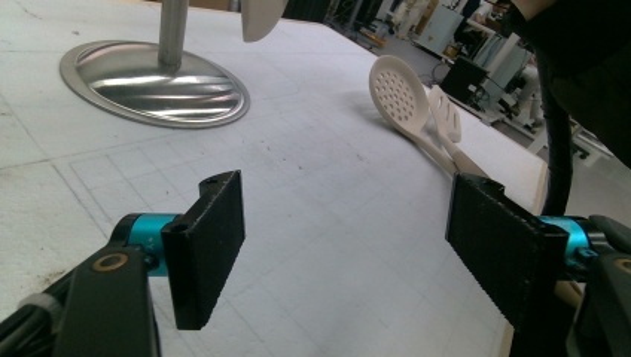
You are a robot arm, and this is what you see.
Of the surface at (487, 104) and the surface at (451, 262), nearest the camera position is the surface at (451, 262).
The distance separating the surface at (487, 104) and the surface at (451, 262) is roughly 3.12 meters.
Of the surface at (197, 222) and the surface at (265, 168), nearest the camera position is the surface at (197, 222).
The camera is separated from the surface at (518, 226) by 0.08 meters.
